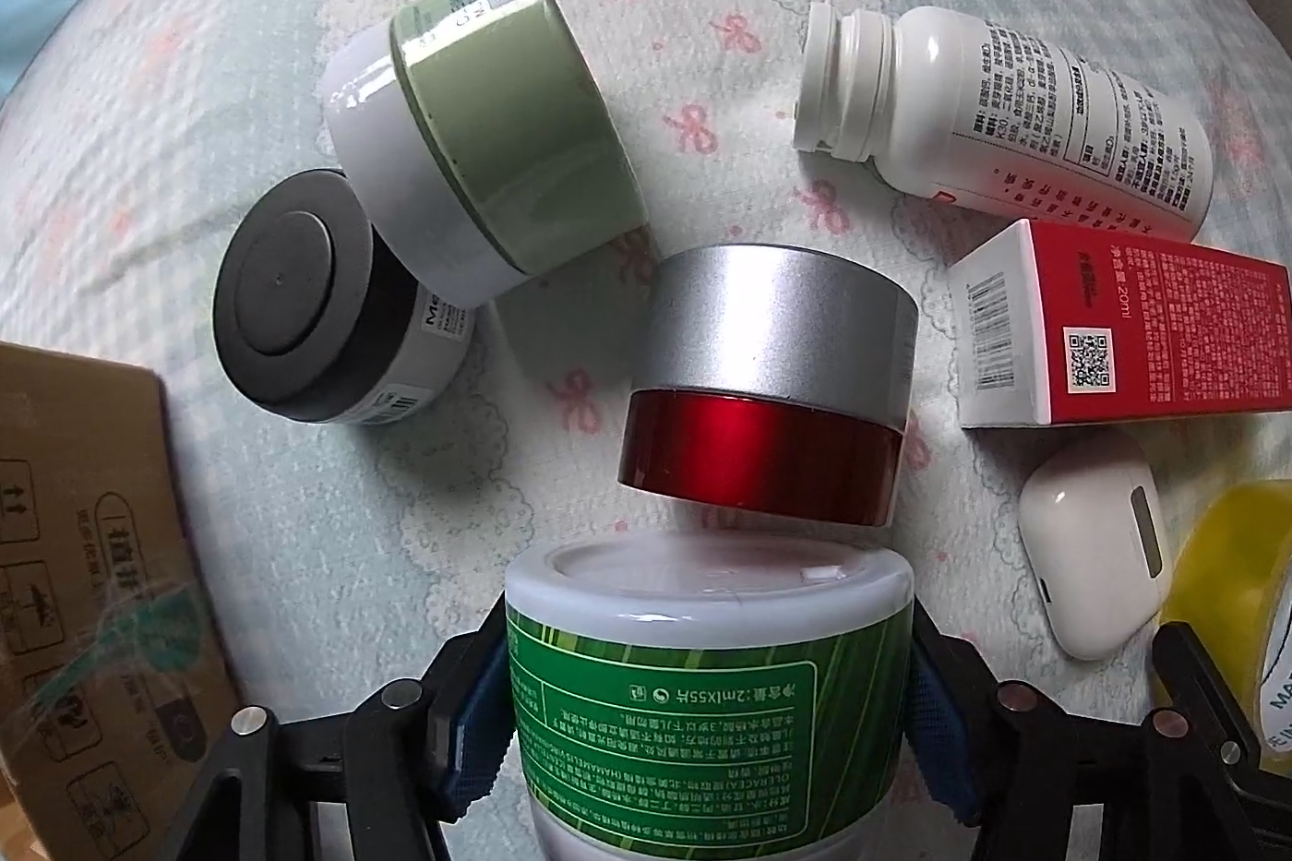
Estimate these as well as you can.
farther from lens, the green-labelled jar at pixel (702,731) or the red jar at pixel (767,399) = red jar
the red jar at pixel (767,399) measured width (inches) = 2
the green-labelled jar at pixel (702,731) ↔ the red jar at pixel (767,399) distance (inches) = 2
